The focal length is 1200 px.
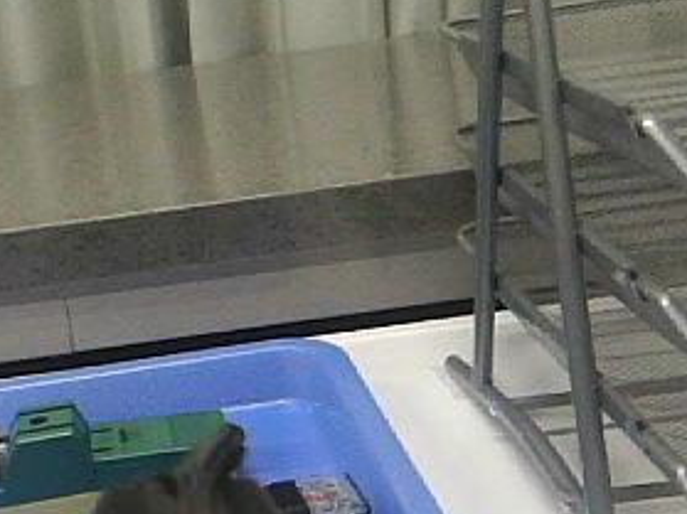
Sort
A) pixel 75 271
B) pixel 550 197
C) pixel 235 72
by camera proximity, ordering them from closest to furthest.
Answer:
pixel 550 197, pixel 75 271, pixel 235 72

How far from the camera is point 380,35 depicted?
52.96 inches

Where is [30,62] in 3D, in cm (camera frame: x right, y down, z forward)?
(-33.8, -21.2, 128.4)

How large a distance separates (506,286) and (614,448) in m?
0.103

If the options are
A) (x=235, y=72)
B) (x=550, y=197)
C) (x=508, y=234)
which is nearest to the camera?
(x=550, y=197)

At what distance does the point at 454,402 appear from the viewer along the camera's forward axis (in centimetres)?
66.1

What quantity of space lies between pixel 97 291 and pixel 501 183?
28.1cm

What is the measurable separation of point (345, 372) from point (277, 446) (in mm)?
53

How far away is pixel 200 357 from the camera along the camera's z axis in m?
0.665

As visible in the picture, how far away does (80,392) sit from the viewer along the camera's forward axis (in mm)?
651

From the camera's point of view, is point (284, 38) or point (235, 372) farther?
point (284, 38)

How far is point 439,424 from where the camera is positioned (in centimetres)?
63.8

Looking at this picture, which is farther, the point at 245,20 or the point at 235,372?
the point at 245,20

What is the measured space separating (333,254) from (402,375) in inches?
4.04

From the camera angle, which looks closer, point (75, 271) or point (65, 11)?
point (75, 271)

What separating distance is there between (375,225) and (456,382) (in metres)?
0.124

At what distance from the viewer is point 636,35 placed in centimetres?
68.3

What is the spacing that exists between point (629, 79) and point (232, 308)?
0.923ft

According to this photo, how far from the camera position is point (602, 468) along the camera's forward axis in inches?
18.98

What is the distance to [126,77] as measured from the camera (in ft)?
4.167

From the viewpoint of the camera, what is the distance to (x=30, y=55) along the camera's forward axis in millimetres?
1281

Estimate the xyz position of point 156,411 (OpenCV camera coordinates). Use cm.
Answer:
(-10.3, 8.6, 65.9)

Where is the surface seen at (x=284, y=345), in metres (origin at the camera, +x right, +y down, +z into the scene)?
(-0.033, 0.050, 0.674)
